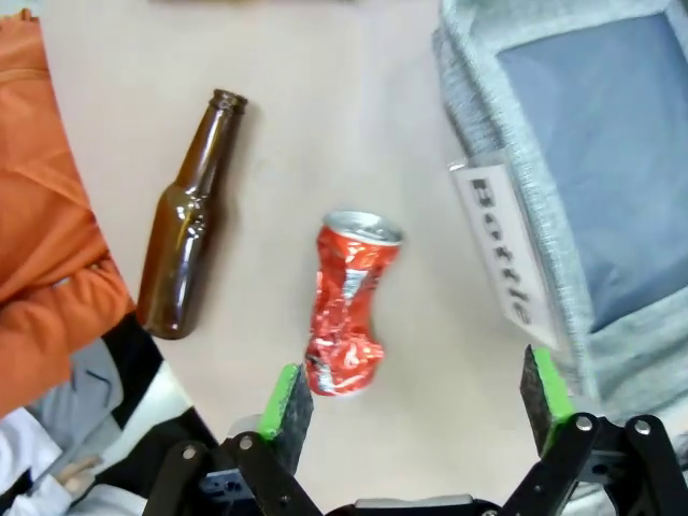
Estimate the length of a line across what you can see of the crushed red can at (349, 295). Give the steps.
Real span ≈ 12.6 cm
Edge pixels: (334, 394), (363, 213)
Span in pixels = √((363 - 334)² + (394 - 213)²) = 183 px
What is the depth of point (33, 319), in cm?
38.0
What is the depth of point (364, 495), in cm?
34.3
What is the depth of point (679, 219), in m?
0.211
